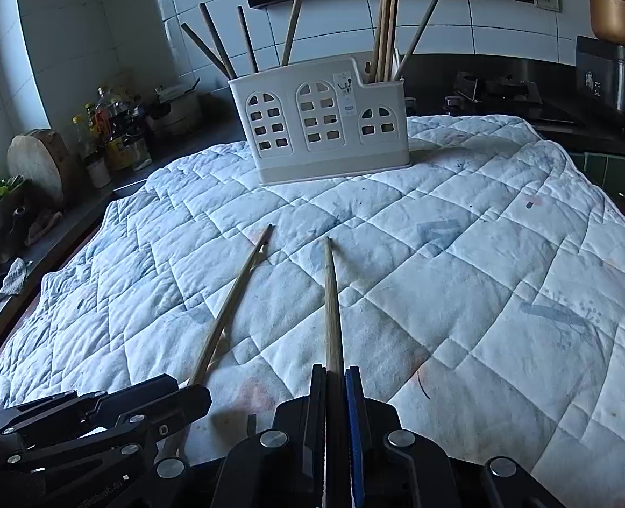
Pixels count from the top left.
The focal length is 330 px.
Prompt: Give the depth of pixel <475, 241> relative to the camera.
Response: 9.4 inches.

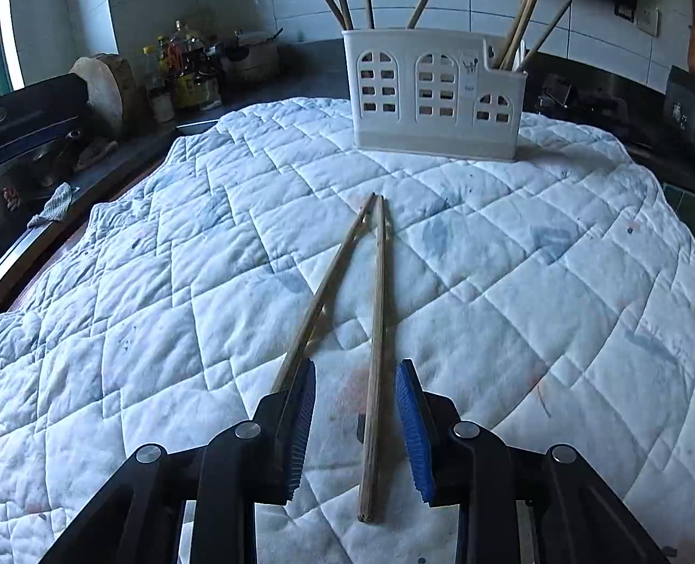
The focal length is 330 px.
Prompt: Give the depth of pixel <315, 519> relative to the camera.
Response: 4.4 inches.

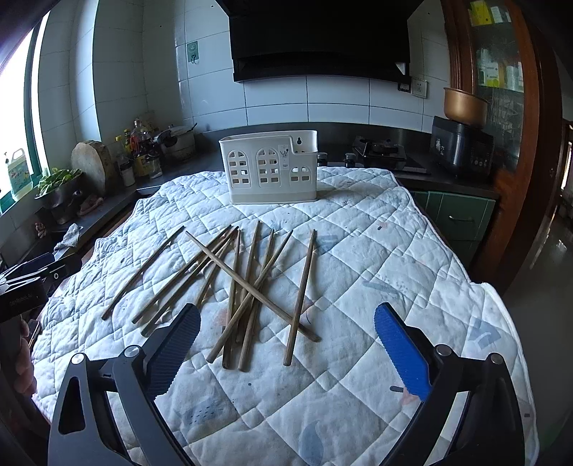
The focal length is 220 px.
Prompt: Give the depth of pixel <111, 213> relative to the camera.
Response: 24.8 inches.

